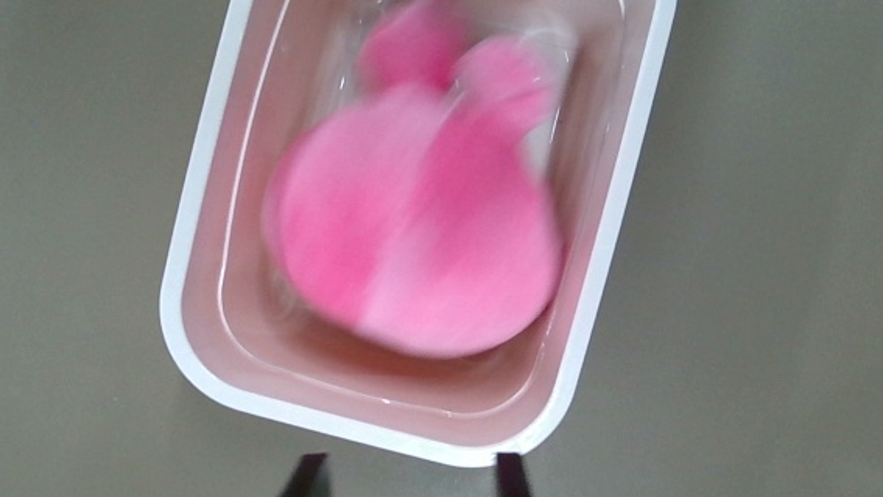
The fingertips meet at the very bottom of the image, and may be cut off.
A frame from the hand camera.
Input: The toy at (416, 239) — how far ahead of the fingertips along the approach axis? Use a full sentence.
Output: Depth-wise, along the approach, the toy at (416, 239) lies in front of the fingers by 0.189 m.
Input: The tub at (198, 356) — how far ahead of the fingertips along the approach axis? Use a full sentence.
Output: Depth-wise, along the approach, the tub at (198, 356) lies in front of the fingers by 0.163 m.
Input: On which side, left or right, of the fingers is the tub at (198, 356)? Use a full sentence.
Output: For alignment with the tub at (198, 356), the direction of travel is left.
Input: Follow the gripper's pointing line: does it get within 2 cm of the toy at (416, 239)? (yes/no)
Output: No
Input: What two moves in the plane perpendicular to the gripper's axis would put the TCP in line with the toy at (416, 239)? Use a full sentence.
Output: To line the gripper up with the toy at (416, 239) in its own frame, it should move 0.007 m left and 0.053 m up.
